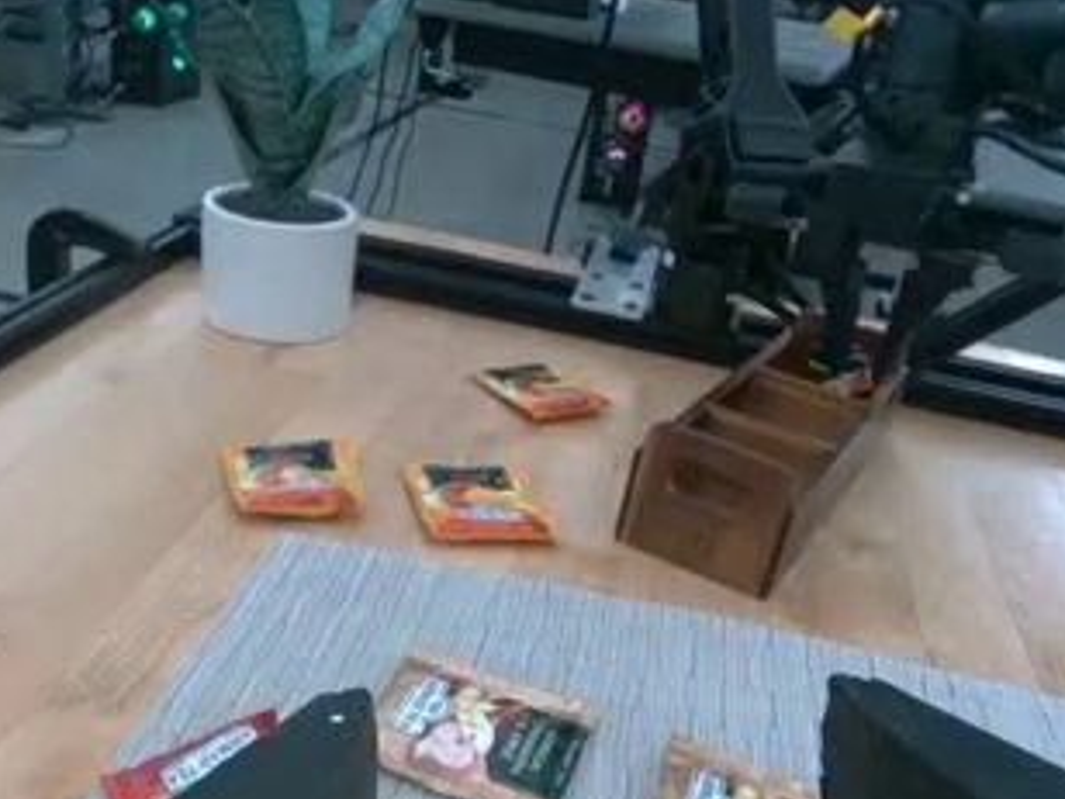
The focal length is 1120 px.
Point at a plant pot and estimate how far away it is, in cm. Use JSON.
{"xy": [274, 264], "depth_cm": 65.9}
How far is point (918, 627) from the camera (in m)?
0.503
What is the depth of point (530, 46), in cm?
119.9
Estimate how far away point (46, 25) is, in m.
4.219
